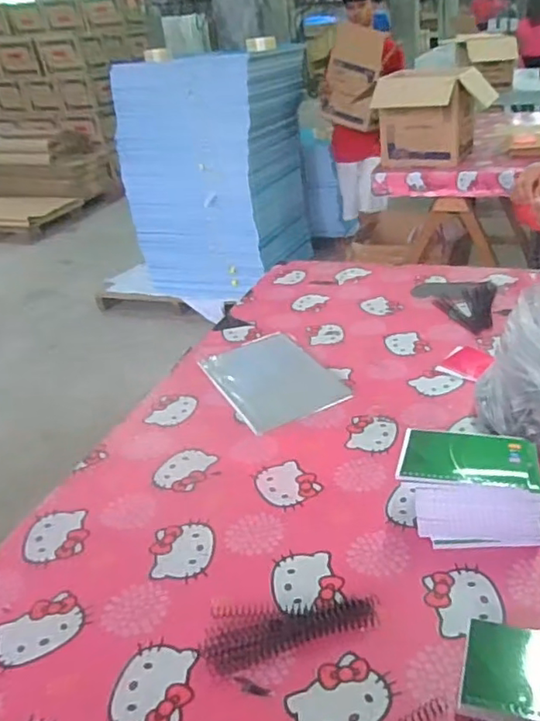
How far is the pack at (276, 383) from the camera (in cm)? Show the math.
Edge pixels: (200, 363), (352, 395)
Physical size ≈ 25.4 cm
Apparent size = √((352 - 200)² + (395 - 363)²) = 155 px
Focal length ≈ 590 px
Depth = focal length · physical size / apparent size = 590 · 25.4 / 155 = 96.7 cm
